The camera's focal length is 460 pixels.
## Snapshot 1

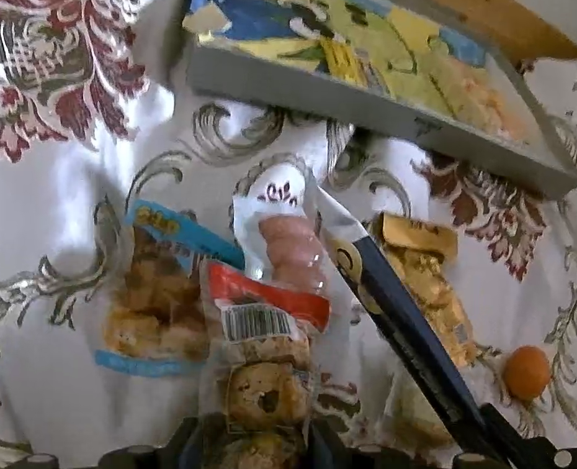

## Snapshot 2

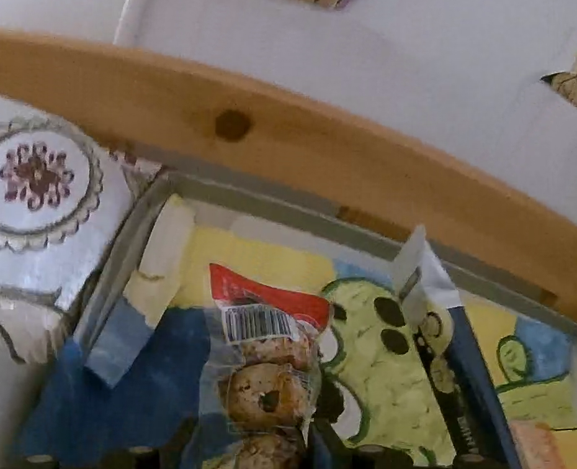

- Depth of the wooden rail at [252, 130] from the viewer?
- 26.6cm.
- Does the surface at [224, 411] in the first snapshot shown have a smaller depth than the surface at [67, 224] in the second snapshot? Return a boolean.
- True
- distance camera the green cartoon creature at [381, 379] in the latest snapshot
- 24.6cm.
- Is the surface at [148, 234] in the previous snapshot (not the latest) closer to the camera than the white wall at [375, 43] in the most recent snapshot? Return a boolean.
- True
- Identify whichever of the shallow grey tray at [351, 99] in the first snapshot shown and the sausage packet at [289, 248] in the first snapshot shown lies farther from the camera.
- The shallow grey tray.
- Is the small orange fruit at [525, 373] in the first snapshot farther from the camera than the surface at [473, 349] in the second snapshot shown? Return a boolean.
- True
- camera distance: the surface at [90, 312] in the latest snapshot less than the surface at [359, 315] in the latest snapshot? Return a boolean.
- True
